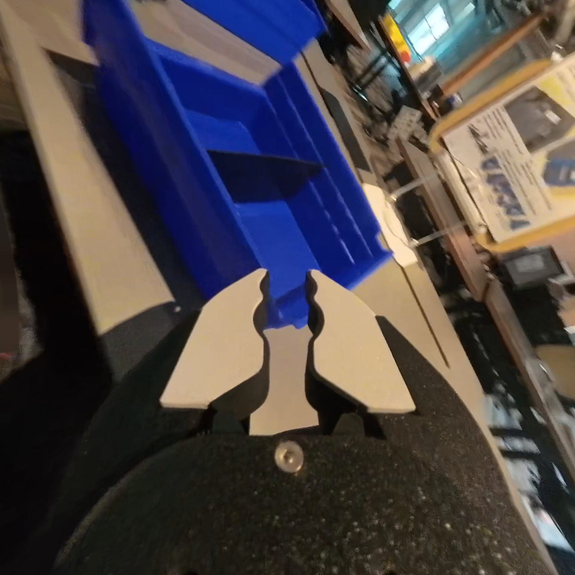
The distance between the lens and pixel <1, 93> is 31.8 centimeters.
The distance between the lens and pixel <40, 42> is 20.9 centimeters.
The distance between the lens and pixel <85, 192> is 19.2 centimeters.
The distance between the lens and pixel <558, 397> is 182.8 centimeters.
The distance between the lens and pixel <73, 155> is 19.5 centimeters.
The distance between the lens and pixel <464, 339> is 199.0 centimeters.
